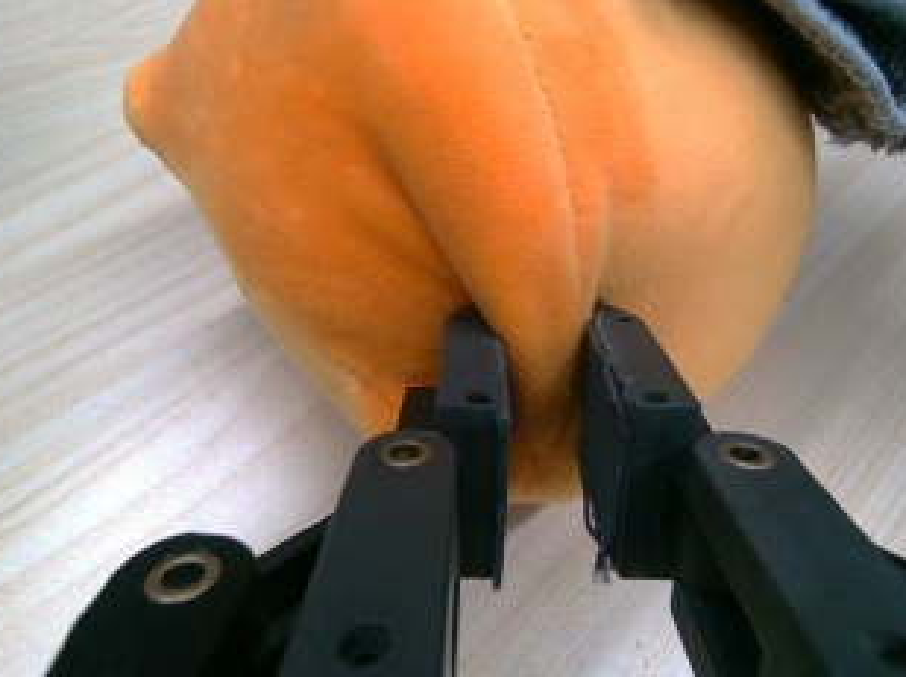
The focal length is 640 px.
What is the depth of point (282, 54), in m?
0.09
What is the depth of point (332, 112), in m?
0.09
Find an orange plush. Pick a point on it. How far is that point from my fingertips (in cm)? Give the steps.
Where the fingertips would meet: at (538, 367), depth ≈ 11.4 cm
Orange plush: at (502, 142), depth ≈ 8.0 cm
Ahead = object depth - fingertip depth = 8.0 - 11.4 = -3.4 cm
Right of the fingertips ≈ -0.7 cm
Down from the fingertips ≈ -3.0 cm
Total distance = √(ahead² + right² + down²) = √((-3.4)² + (-0.7)² + (-3.0)²) = 4.6 cm
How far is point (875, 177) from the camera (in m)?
0.24
